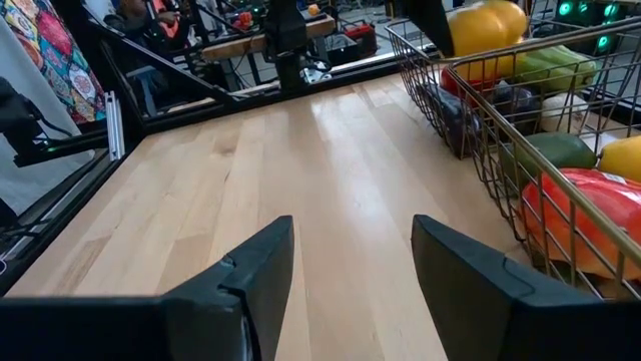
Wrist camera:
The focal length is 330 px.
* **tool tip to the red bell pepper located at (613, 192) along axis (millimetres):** 86
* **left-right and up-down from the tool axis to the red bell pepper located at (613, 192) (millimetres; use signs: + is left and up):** (-168, -20)
